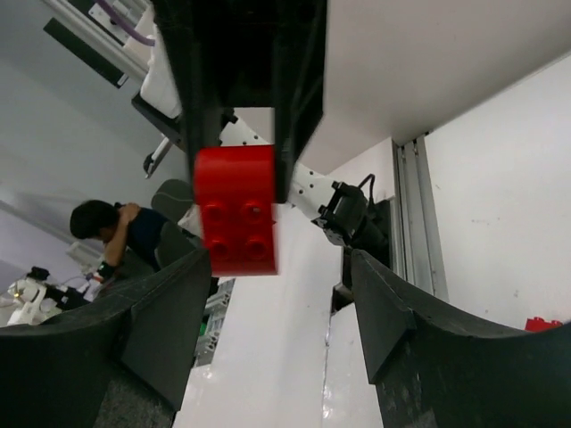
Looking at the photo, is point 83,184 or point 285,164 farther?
point 83,184

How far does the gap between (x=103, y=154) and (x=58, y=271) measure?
3.305 feet

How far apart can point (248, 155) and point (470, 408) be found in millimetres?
118

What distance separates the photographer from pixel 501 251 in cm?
46.1

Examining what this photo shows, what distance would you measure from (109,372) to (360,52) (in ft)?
2.392

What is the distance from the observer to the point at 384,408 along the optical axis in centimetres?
9.5

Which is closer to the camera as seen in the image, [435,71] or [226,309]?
[435,71]

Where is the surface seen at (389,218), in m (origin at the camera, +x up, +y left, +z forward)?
(-0.012, -0.179, 0.654)

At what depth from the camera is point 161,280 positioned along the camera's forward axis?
104 millimetres

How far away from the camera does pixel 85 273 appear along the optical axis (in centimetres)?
255.8

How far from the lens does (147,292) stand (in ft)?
0.308

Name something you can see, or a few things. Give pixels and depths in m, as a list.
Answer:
- dark-haired person (107, 223): 2.003 m

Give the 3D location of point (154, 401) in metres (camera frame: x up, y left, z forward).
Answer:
(-0.050, 0.037, 0.092)

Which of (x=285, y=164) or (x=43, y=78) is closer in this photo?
(x=285, y=164)

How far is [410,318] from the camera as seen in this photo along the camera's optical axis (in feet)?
0.252

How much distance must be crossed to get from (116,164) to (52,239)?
2.542 ft

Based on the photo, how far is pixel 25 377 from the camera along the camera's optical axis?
2.08 inches

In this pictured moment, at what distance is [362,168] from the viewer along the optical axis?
2.680 ft
